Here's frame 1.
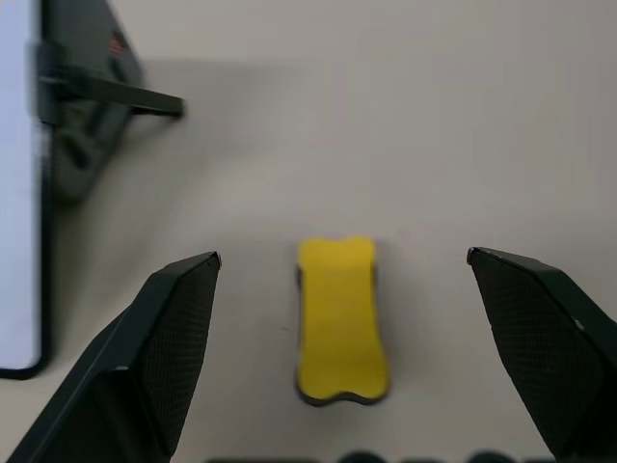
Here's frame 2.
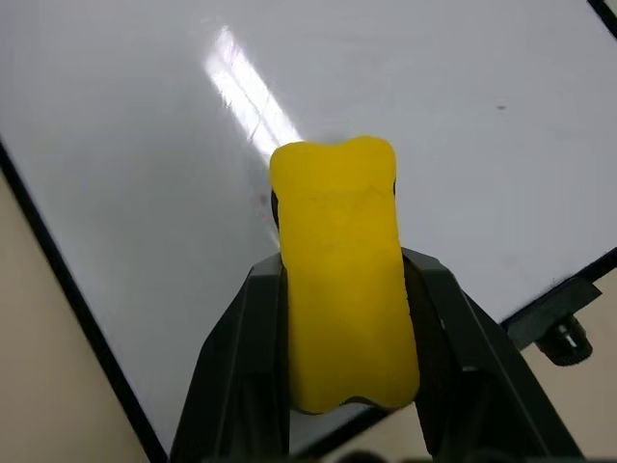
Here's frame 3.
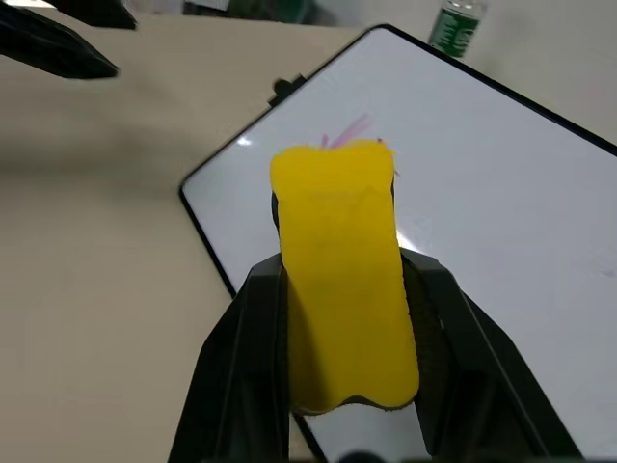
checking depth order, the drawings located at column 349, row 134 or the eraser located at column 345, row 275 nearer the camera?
eraser
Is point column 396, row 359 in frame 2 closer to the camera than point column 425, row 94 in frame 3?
yes
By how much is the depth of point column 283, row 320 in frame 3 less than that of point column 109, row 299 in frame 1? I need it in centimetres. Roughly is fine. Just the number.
9
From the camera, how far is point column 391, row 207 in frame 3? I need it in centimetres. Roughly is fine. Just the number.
9
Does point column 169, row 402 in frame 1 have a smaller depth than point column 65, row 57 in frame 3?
yes
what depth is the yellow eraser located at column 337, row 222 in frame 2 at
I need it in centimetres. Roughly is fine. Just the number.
8
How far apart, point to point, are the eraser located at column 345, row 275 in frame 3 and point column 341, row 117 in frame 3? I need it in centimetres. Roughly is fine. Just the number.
19
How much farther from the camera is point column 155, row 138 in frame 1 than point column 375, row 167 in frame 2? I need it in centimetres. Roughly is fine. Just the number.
12
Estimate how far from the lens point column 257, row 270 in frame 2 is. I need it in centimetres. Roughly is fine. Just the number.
9
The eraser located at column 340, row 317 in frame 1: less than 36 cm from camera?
yes
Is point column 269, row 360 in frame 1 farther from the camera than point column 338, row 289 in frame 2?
yes
